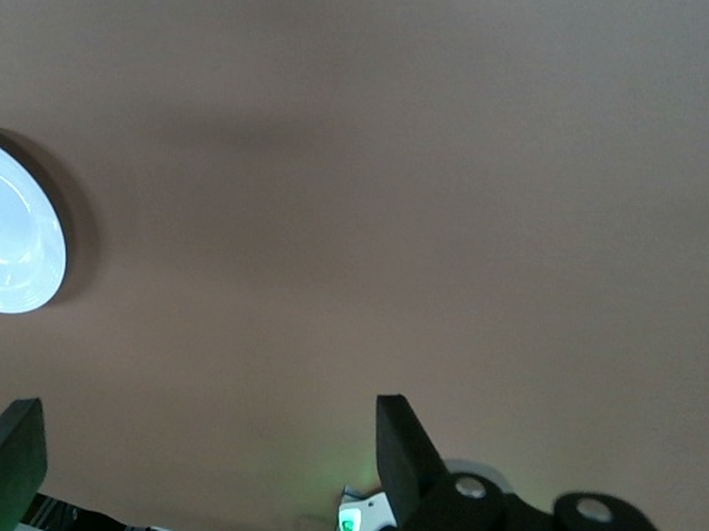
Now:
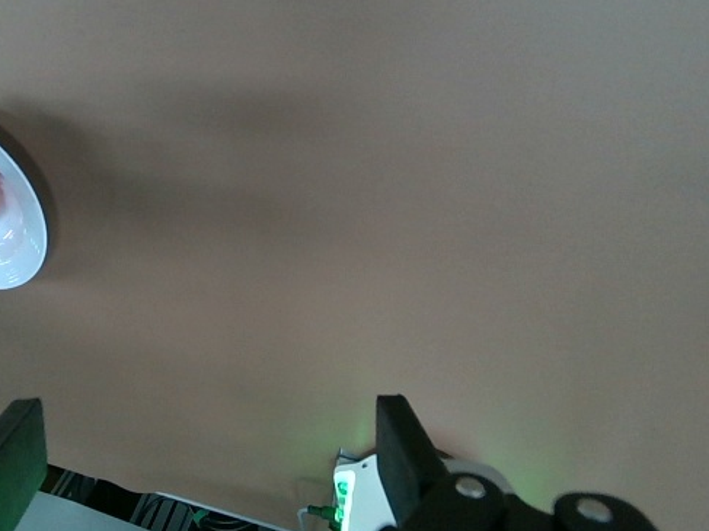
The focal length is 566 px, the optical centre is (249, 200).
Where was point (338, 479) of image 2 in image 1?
[343, 517]
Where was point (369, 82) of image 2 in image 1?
[397, 124]
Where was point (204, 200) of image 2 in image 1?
[226, 231]
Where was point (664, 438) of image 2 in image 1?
[671, 484]
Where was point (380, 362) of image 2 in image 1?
hidden
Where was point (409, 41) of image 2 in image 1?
[439, 88]
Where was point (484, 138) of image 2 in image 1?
[505, 183]
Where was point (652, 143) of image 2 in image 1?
[667, 194]
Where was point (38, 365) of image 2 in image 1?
[40, 391]
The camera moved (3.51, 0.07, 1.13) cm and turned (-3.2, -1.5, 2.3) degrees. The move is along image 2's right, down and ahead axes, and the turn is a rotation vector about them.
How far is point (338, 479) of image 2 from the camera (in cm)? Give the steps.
In image 1: (343, 517)
Lens distortion: small
Corrected for the turn = (343, 517) rotated by (3.2, 1.5, -2.3) degrees = (367, 474)
Shift in x = 367 - 338 = 29 px
Pixels from centre = 367 - 249 = 118 px
Depth = (focal length × move right - pixels from centre × move ahead) / shift = (566 × 3.51 - 118 × 1.13) / 29 = (1986.66 - 133.34) / 29 = 1853.32 / 29 = 63.9 cm
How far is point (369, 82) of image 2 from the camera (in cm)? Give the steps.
In image 1: (397, 124)
Lens distortion: small
Corrected for the turn = (397, 124) rotated by (3.2, 1.5, -2.3) degrees = (411, 85)
Shift in x = 411 - 369 = 42 px
Pixels from centre = 411 - 249 = 162 px
Depth = (focal length × move right - pixels from centre × move ahead) / shift = (566 × 3.51 - 162 × 1.13) / 42 = (1986.66 - 183.06) / 42 = 1803.6 / 42 = 42.9 cm
